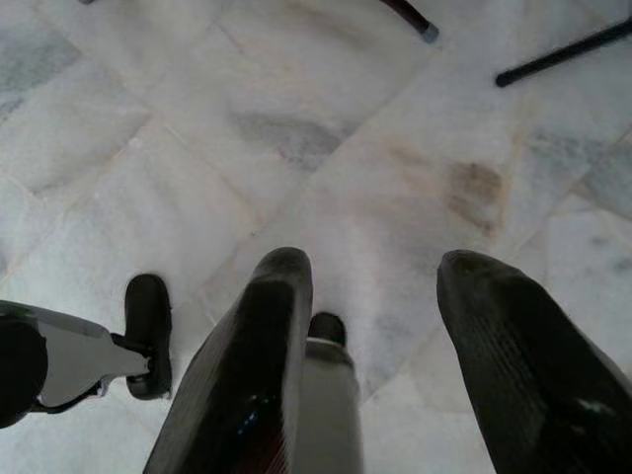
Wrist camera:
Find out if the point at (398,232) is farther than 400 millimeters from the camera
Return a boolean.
True

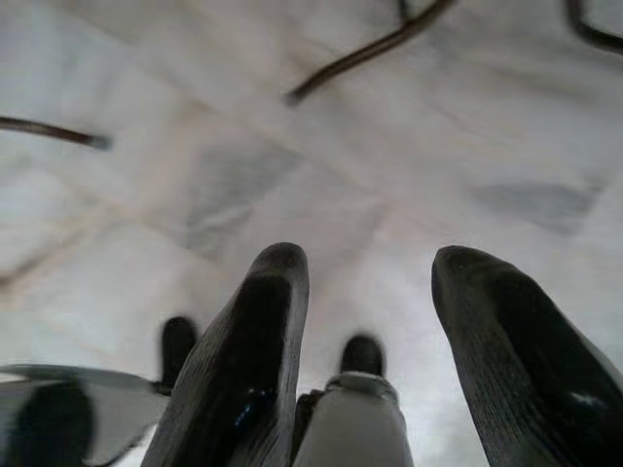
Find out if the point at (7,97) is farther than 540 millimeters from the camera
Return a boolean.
True

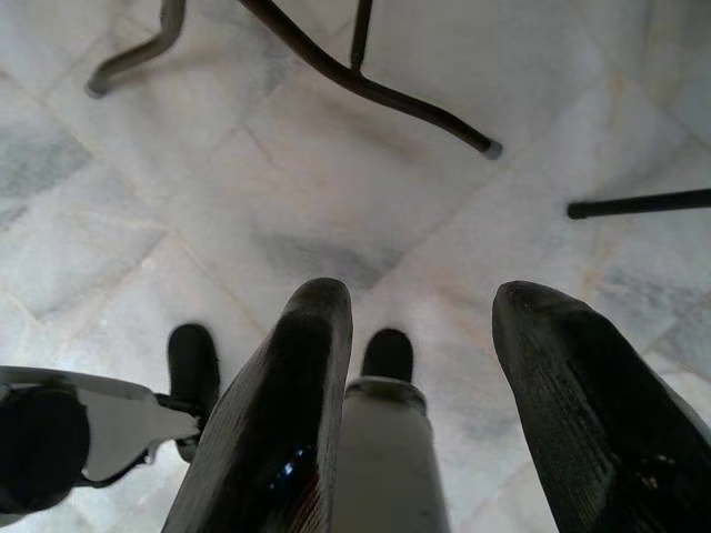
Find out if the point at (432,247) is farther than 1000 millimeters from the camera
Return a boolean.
False

